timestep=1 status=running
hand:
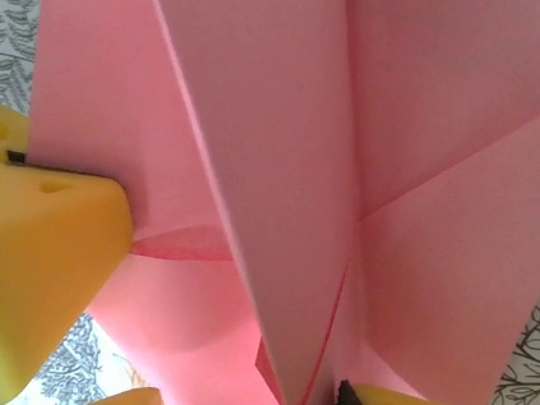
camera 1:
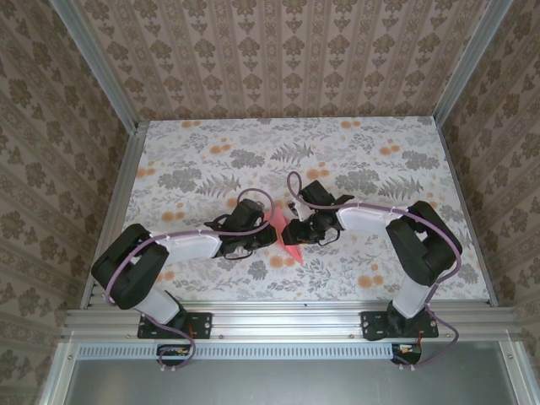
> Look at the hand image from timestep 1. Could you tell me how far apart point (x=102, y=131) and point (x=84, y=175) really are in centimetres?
about 0.9 cm
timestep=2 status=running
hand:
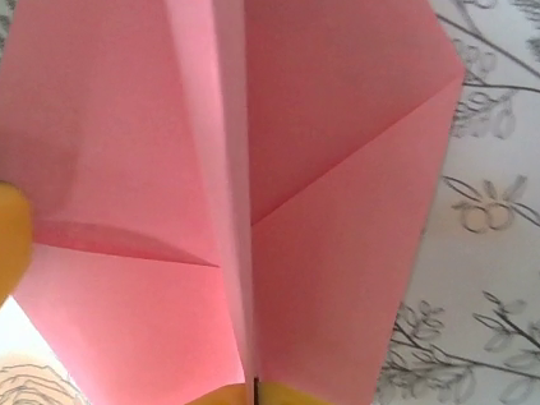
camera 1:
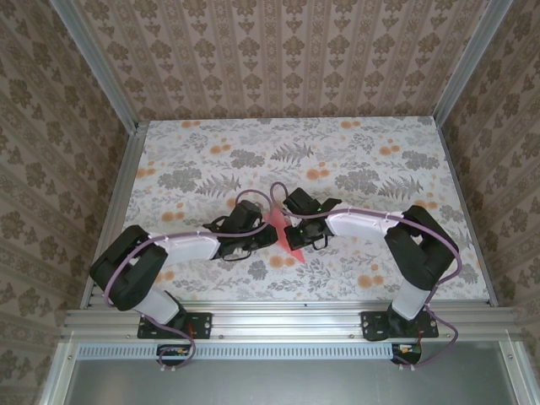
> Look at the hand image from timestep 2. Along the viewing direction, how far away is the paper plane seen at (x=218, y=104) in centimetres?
about 9.0 cm
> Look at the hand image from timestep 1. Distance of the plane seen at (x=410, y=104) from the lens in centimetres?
about 9.3 cm
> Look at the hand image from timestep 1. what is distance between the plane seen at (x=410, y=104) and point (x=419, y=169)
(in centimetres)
about 1.2 cm
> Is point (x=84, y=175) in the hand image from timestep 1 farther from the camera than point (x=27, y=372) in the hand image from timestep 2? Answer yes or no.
no
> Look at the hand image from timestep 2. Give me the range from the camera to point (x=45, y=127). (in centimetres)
about 9.2 cm
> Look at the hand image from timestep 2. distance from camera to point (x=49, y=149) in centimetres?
about 9.3 cm
